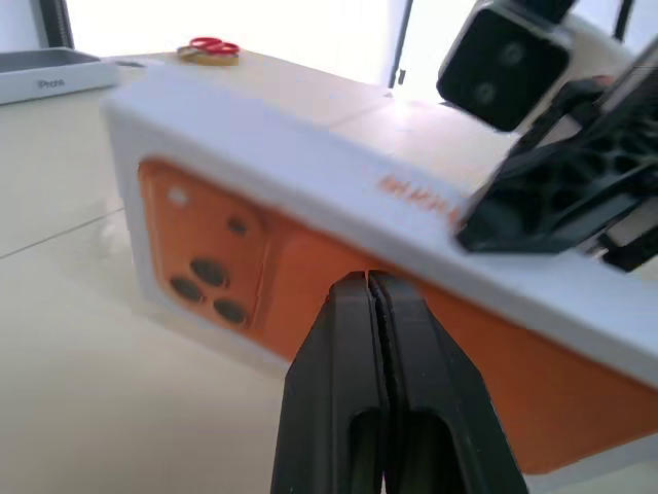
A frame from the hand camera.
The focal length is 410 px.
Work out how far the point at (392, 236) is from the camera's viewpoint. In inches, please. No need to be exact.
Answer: approximately 4 inches
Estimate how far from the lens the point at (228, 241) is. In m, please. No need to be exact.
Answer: approximately 0.12 meters
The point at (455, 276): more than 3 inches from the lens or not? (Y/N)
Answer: Y
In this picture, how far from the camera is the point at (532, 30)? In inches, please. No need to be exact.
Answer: approximately 6 inches
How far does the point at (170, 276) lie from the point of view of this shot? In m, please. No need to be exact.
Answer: approximately 0.14 meters
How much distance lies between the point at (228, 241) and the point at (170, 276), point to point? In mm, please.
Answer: approximately 36 millimeters
